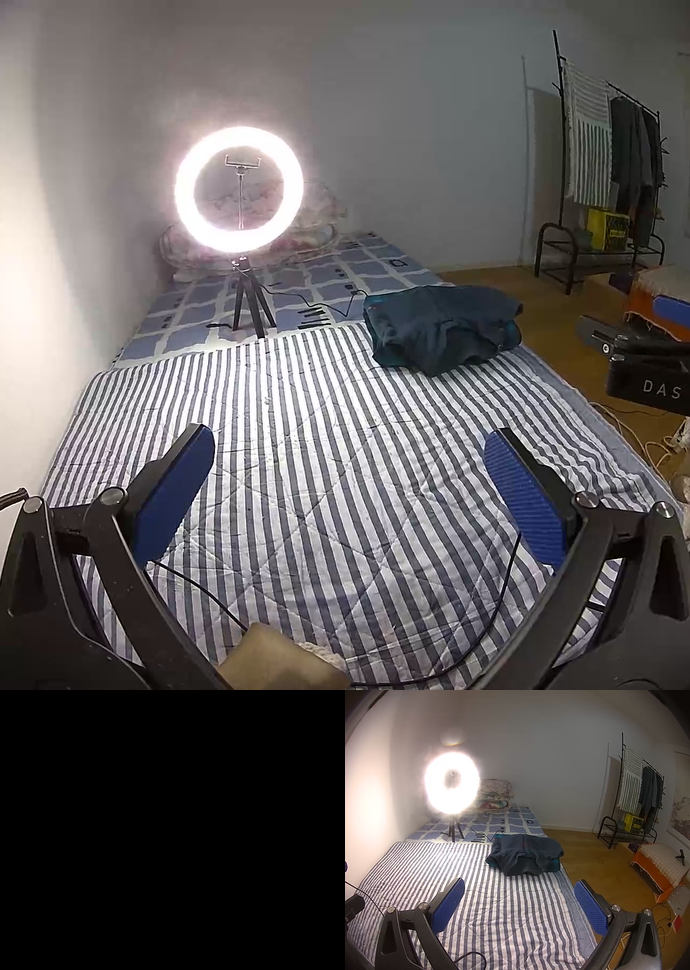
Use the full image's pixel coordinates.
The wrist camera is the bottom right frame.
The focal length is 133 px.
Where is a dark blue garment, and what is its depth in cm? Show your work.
Position in the image: (526, 855)
Edge pixels: (488, 855), (563, 854)
Span in pixels = √((563 − 488)² + (855 − 854)²) = 75 px
Real span ≈ 31.6 cm
Depth = focal length × real span / span in pixels = 133 × 31.6 / 75 = 56.0 cm
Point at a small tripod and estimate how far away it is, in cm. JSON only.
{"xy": [452, 828], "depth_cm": 66.4}
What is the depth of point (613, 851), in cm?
148.0
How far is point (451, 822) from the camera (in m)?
0.653
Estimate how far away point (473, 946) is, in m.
0.235
